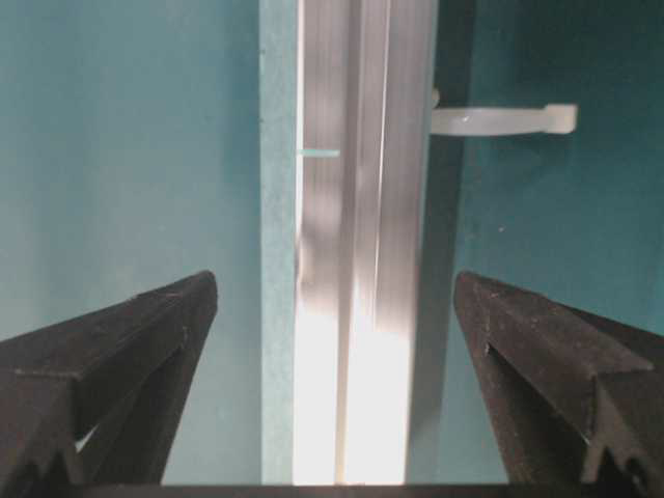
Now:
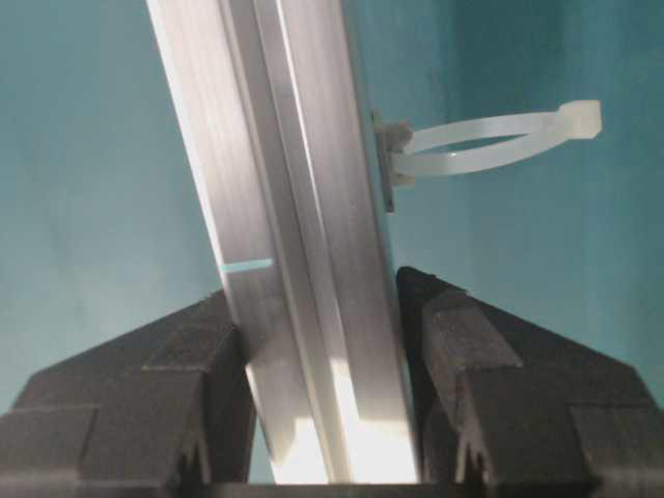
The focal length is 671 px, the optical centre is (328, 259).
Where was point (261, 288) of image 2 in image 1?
moved
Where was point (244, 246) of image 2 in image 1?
moved
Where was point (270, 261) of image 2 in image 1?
moved
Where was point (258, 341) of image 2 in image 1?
moved
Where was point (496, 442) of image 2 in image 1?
on the gripper
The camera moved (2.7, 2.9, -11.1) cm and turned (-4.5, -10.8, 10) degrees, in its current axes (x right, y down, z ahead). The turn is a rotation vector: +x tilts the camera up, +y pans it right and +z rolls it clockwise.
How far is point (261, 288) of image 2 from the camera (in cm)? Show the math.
In image 1: it moved, so can't triangulate
Depth by eye ≈ 11.2 cm
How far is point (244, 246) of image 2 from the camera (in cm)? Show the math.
In image 1: it moved, so can't triangulate
Depth by eye ≈ 11.1 cm
